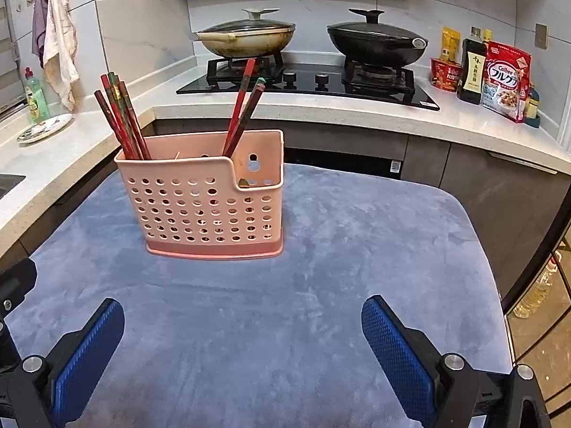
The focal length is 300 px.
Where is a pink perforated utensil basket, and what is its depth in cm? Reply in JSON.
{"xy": [192, 207], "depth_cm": 32.8}
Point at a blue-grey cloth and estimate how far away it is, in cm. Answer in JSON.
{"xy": [242, 394], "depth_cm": 24.2}
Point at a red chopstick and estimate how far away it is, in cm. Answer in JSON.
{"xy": [258, 90], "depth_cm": 24.2}
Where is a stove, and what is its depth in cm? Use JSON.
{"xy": [390, 85], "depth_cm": 74.0}
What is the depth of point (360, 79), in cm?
79.3
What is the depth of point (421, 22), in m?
0.807
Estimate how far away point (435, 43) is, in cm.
83.8
